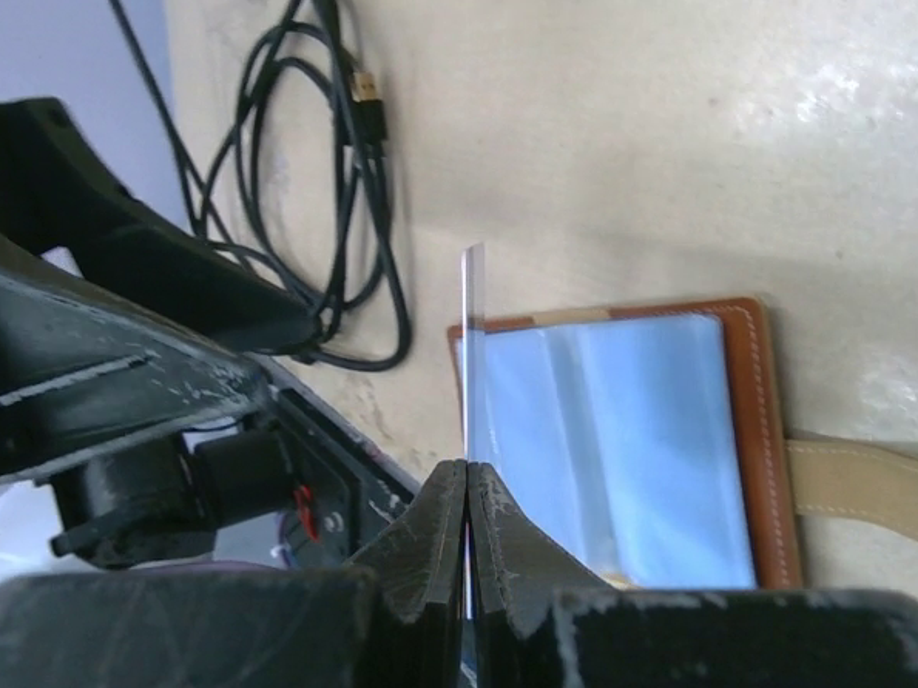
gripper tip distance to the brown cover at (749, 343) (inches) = 3.6
